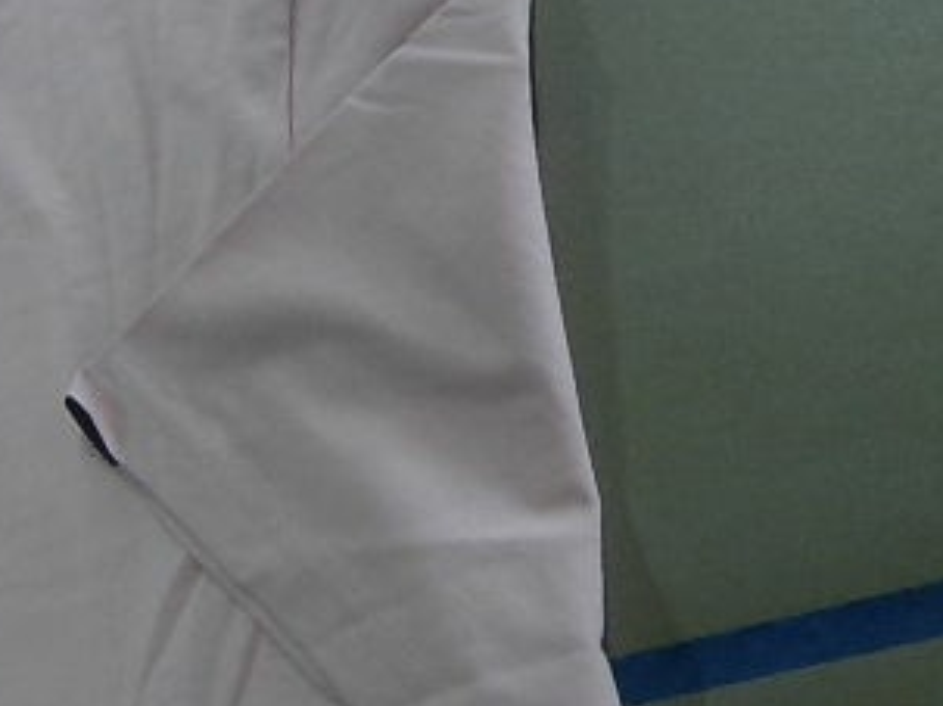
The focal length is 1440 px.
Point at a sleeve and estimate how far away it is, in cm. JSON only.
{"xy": [337, 405], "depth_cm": 32.3}
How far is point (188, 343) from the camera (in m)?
0.338
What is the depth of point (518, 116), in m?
0.332
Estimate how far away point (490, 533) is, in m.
0.304
